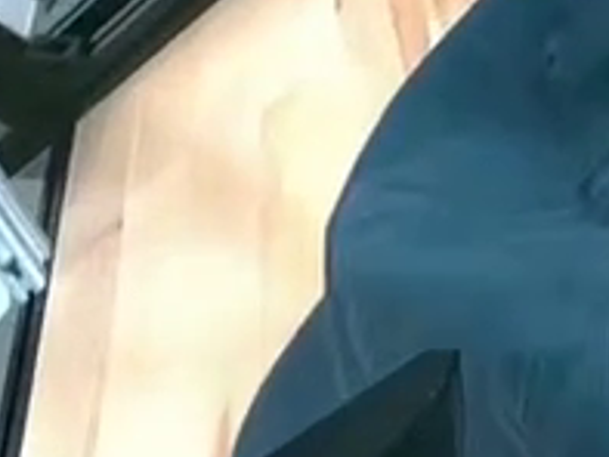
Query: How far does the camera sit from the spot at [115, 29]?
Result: 552 millimeters
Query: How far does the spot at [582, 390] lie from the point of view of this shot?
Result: 124 millimeters
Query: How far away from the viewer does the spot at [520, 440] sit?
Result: 136 millimeters
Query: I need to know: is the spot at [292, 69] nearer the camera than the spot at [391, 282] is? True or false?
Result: false
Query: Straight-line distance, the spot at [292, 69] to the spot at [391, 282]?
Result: 267 millimeters
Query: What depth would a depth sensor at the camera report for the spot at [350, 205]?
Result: 210 millimeters
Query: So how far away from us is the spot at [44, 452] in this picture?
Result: 430 millimeters
